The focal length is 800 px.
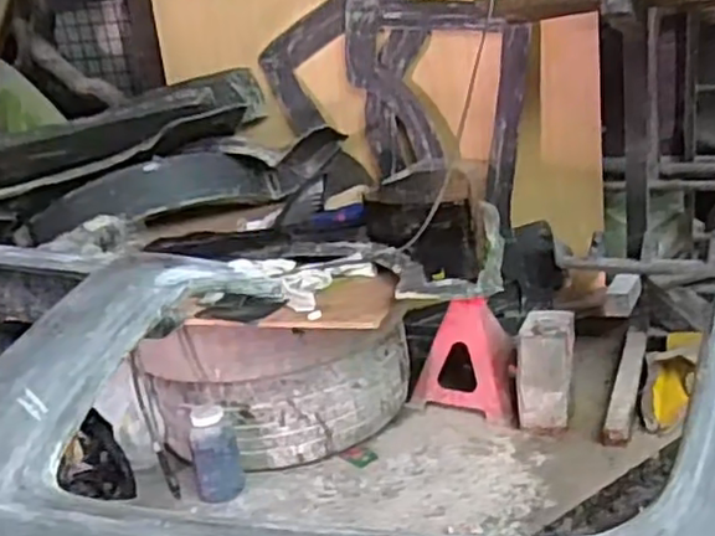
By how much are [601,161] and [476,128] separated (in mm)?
361

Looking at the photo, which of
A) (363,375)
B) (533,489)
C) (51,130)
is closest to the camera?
(533,489)

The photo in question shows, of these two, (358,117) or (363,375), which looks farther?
(358,117)

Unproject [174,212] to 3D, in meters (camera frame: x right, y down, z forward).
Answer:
(-0.475, -0.144, 2.209)

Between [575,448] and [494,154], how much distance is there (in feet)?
2.631

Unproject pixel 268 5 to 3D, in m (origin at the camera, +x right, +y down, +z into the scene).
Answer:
(-0.235, -0.726, 2.294)

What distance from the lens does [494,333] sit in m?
1.882

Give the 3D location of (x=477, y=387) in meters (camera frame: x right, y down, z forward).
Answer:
(0.289, 0.286, 1.881)

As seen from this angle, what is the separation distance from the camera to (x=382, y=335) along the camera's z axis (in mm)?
1802

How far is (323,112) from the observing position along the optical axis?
7.385 ft

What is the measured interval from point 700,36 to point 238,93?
4.312 ft

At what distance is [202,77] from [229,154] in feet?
0.841

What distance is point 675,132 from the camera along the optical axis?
2284 mm

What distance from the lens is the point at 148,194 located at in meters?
2.157

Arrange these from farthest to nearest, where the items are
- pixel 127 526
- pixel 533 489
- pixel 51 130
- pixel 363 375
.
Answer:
pixel 51 130
pixel 363 375
pixel 533 489
pixel 127 526

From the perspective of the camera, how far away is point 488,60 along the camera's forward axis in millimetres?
2070

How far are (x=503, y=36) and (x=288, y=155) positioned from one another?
0.679 metres

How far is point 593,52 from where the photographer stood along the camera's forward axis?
2.031 meters

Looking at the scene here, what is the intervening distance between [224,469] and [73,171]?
90.2 cm

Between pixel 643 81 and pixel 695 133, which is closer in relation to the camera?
pixel 643 81

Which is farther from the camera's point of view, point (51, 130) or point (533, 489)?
point (51, 130)

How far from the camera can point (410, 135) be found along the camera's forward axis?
221.6cm

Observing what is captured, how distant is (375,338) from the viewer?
5.829ft
